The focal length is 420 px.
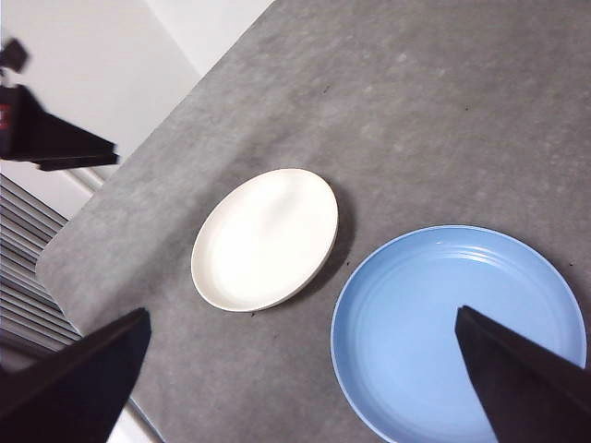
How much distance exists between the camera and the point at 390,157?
51.1 centimetres

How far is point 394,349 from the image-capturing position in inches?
14.54

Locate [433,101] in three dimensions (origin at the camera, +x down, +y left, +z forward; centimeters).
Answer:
(-15.2, -16.7, 53.3)

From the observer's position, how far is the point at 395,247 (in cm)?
40.8

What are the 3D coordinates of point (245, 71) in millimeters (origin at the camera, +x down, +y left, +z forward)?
(-283, 110, 792)

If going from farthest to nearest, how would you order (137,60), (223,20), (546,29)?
(137,60)
(223,20)
(546,29)

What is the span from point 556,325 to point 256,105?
0.55 meters

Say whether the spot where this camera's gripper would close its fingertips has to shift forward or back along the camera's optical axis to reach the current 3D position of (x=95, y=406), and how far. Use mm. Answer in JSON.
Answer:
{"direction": "back", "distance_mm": 27}

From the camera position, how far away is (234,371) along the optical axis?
1.426 feet

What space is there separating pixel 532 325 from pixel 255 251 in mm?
306

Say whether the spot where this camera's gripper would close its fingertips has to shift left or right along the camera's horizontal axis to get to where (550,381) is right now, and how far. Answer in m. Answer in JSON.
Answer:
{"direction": "right", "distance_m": 0.047}

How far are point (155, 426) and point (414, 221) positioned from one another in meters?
0.35

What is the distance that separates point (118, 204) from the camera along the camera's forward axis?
0.72 m

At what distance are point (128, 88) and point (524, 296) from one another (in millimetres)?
1390

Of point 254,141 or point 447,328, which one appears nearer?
point 447,328

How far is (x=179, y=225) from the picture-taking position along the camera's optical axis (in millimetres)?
617

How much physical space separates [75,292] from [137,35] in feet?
3.40

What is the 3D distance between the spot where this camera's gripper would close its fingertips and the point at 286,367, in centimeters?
31.1

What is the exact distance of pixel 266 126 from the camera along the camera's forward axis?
66.1 cm

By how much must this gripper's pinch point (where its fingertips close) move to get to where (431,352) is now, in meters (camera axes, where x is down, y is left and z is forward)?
(0.083, -0.109, 0.233)

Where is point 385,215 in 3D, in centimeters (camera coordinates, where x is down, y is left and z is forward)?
(-0.5, -9.2, 46.4)

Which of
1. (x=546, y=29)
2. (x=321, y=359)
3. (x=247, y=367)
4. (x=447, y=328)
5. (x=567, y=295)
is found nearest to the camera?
(x=567, y=295)

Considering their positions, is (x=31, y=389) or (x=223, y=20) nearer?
(x=31, y=389)

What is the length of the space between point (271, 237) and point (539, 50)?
396 mm

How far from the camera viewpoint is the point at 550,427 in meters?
0.08

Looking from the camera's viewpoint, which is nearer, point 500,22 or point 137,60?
point 500,22

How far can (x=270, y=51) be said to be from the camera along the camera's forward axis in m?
0.80
